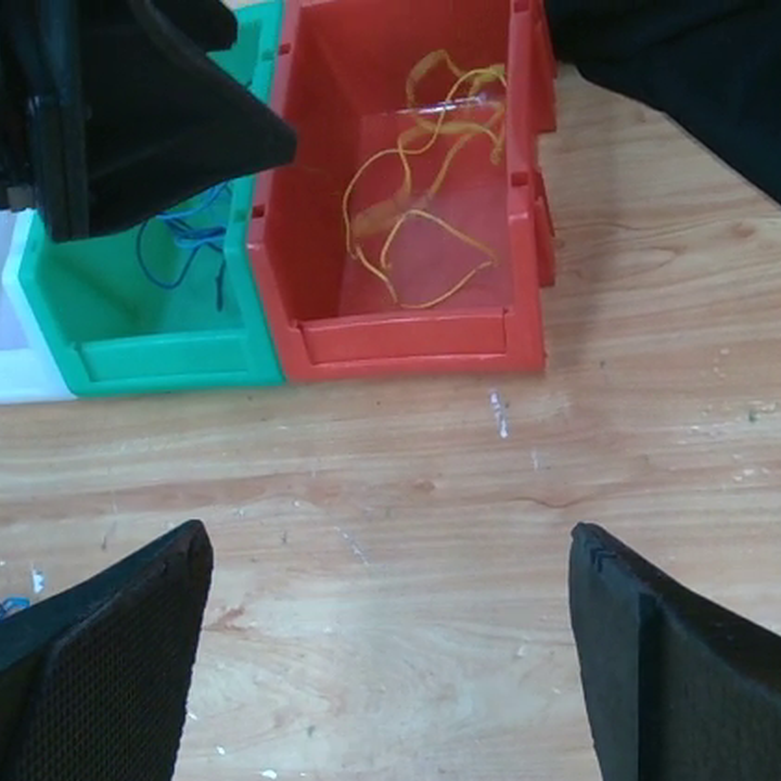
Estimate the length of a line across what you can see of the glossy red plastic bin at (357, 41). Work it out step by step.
Real span ~ 12.3 cm
Edge pixels: (256, 190), (544, 190)
Apparent span = 544 - 256 = 288 px
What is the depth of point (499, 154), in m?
0.407
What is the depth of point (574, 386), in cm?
35.6
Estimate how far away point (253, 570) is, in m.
0.375
